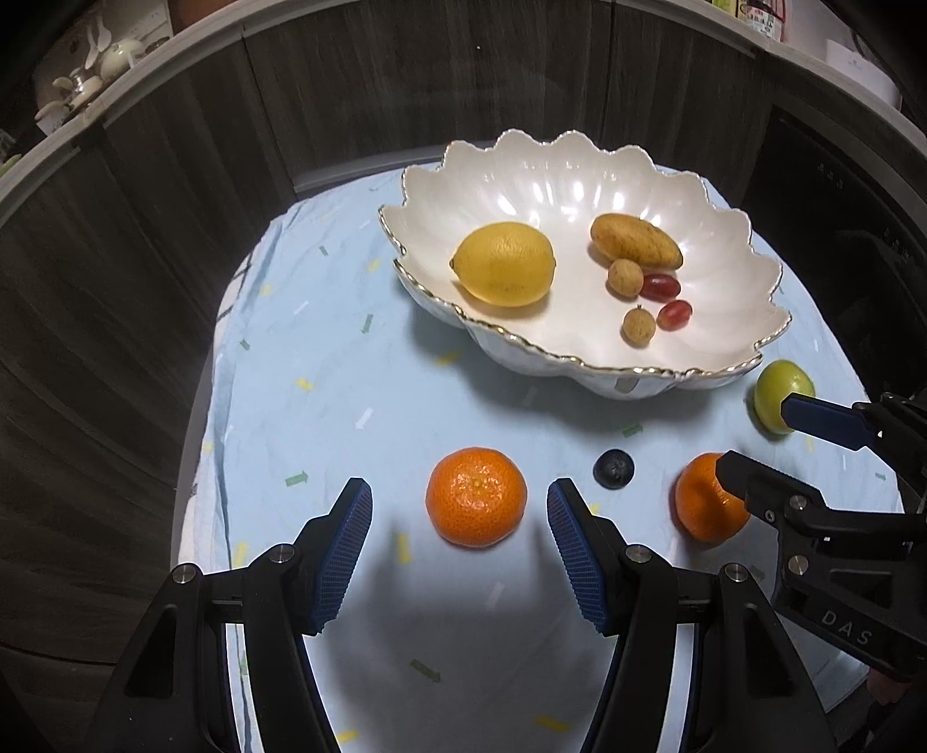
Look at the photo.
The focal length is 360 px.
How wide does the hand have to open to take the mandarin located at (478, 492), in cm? I'd put it at 4.3 centimeters.
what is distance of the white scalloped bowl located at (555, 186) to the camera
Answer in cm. 27.8 centimeters or so.
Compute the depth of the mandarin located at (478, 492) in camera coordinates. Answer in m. The mandarin located at (478, 492) sits about 0.144 meters away.
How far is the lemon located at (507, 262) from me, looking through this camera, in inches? Roughly 7.5 inches.
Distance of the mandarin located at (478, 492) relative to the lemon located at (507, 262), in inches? Close to 4.9 inches.
